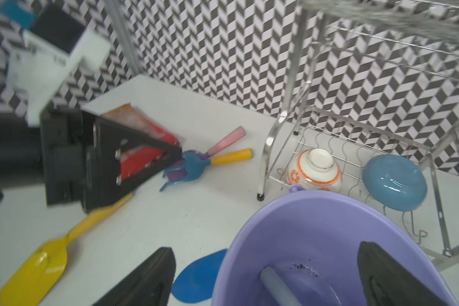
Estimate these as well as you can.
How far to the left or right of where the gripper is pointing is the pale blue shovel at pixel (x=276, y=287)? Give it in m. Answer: 0.028 metres right.
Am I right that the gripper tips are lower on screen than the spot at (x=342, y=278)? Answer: No.
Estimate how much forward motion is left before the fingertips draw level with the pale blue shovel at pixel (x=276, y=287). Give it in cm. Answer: 9.0 centimetres.
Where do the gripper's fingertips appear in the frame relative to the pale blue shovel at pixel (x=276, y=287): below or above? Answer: Above.
